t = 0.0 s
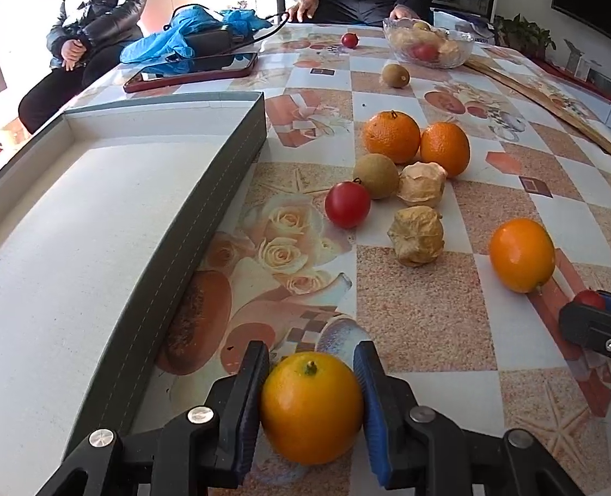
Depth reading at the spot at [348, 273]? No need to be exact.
154 mm

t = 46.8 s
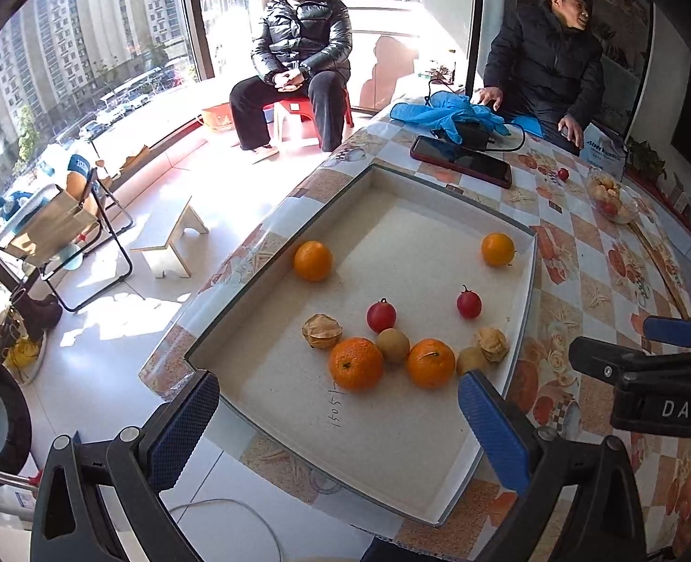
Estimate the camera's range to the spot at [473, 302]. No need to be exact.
223 mm

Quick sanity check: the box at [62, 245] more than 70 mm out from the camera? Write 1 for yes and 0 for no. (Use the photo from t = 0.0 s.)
1

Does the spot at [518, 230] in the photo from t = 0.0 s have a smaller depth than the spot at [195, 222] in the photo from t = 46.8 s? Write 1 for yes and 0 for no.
1

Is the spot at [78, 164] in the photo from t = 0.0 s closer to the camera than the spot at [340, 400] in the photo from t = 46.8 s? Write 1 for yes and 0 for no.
0

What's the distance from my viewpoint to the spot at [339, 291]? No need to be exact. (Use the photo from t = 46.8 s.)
250 mm

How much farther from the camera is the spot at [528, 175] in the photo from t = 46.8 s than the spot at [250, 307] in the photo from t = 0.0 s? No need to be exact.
242 mm

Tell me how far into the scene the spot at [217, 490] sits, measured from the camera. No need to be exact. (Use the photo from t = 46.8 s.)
552 mm

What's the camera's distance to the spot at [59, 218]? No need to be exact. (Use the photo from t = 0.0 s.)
184 mm

